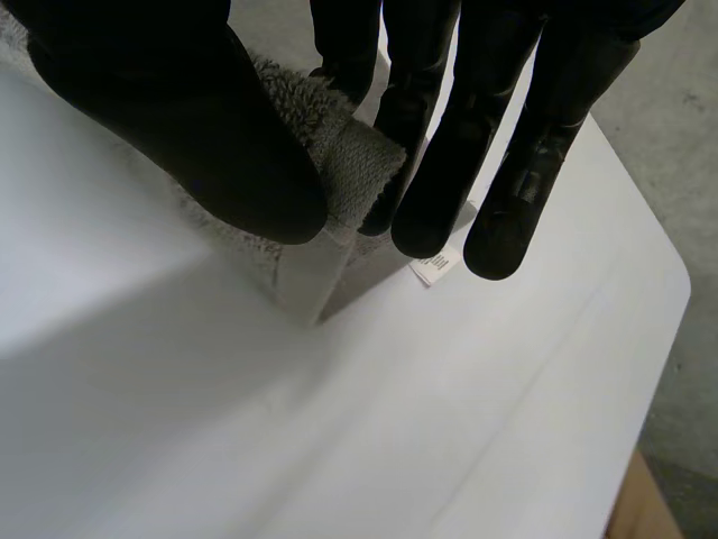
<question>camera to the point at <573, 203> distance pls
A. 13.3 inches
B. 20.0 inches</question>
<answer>B. 20.0 inches</answer>
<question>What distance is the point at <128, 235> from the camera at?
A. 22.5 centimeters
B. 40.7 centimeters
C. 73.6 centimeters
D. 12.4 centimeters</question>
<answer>A. 22.5 centimeters</answer>
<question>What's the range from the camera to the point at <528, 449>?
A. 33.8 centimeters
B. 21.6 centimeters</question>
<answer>A. 33.8 centimeters</answer>
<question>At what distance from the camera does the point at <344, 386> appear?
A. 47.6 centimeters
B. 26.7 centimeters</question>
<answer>B. 26.7 centimeters</answer>
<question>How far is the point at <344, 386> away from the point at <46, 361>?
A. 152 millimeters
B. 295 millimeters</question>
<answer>A. 152 millimeters</answer>
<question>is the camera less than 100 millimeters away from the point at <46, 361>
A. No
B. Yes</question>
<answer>A. No</answer>
